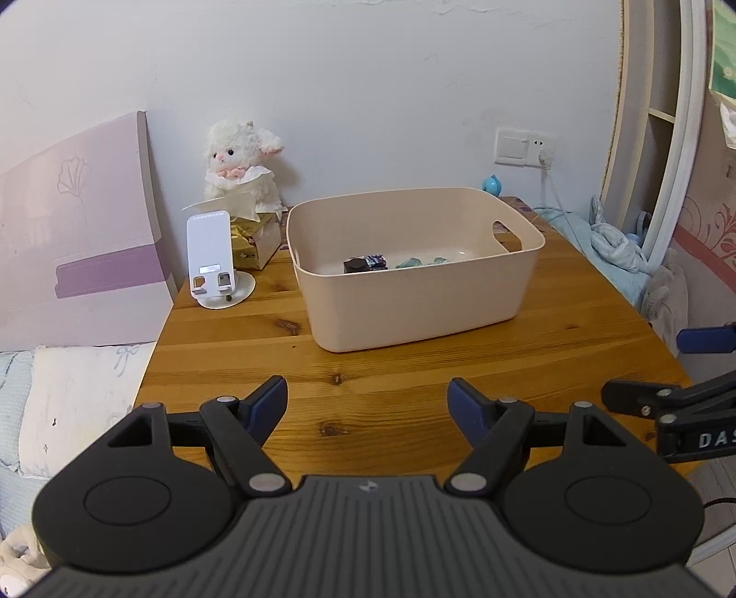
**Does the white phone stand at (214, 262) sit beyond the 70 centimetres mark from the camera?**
no

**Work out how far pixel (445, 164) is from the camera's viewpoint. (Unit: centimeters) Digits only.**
72.8

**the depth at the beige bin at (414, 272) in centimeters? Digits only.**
30.9

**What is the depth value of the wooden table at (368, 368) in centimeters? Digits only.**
37.5

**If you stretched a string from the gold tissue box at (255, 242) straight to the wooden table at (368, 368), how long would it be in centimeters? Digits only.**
27.6

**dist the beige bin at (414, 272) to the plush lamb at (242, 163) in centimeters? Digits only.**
43.4

